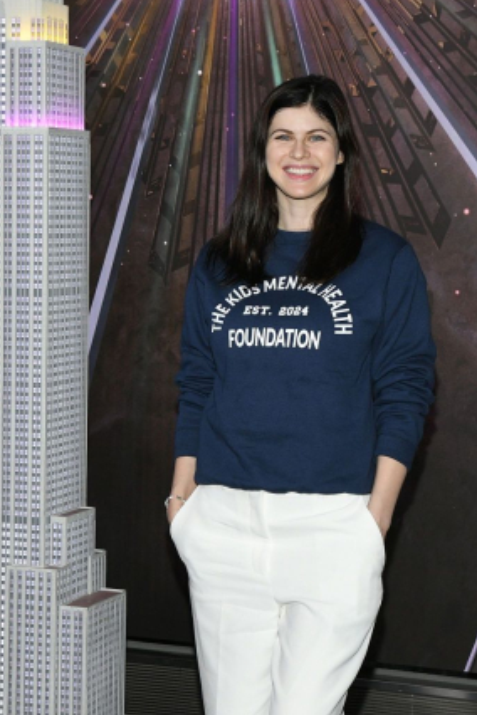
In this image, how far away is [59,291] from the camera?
3.24 m

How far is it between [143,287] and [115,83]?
0.56 metres

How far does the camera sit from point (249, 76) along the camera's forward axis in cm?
429

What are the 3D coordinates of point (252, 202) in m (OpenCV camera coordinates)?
(0.02, -0.27, 2.87)

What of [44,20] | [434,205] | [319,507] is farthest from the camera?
[434,205]

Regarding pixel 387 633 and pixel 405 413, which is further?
pixel 387 633

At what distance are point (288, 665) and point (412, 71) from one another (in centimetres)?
190

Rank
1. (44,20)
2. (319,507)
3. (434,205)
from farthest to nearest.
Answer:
(434,205) → (44,20) → (319,507)

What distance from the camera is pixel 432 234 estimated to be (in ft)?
13.6

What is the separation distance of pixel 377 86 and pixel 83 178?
1123 millimetres

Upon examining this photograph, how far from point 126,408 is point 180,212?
1.80 ft

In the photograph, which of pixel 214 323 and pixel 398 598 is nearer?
pixel 214 323

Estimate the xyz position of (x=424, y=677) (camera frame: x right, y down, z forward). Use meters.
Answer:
(0.48, 0.82, 4.20)

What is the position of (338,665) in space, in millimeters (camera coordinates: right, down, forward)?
(167, 516, 2728)

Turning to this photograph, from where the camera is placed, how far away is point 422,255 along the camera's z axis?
4149 millimetres

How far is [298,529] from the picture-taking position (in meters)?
2.73

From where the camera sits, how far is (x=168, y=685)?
4.38 meters

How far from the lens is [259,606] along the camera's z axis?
278cm

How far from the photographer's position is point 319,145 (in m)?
2.81

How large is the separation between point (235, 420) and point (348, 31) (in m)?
1.70

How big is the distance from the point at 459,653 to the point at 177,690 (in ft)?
2.53

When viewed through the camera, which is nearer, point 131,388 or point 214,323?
point 214,323

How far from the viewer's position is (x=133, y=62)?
14.4 feet
